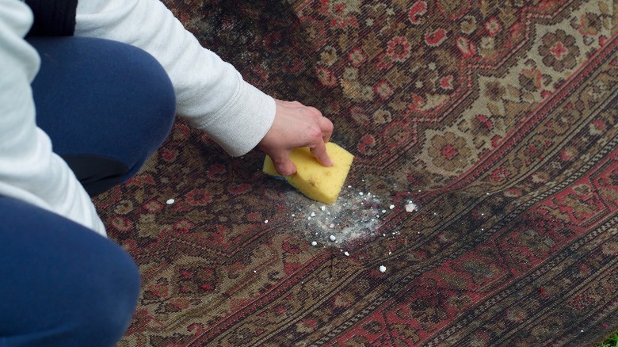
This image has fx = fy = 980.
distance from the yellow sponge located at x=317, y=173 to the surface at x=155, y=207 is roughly 0.21 m
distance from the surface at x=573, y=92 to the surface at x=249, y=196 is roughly 0.49 m
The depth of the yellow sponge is 1.22 m.
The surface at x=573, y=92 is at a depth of 1.38 m.
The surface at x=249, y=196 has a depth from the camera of 1.27 m.
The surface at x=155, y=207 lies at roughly 1.25 m from the camera.
